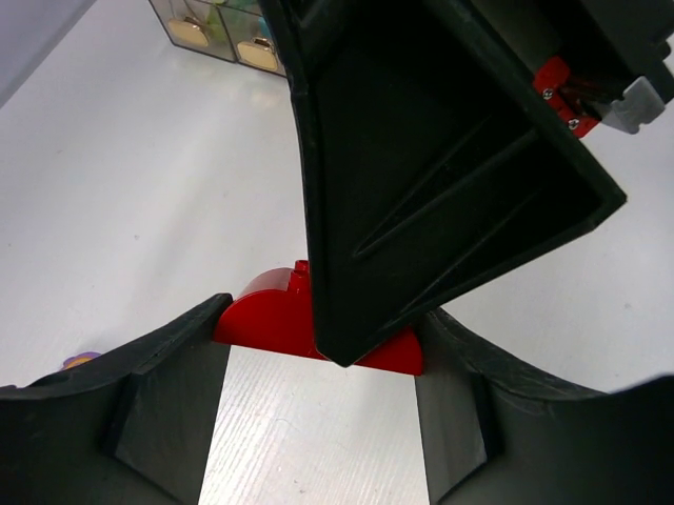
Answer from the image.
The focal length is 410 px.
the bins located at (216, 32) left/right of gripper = left
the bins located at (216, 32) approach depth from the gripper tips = 32.8cm
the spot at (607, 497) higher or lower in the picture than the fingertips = lower
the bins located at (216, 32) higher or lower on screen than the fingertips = higher
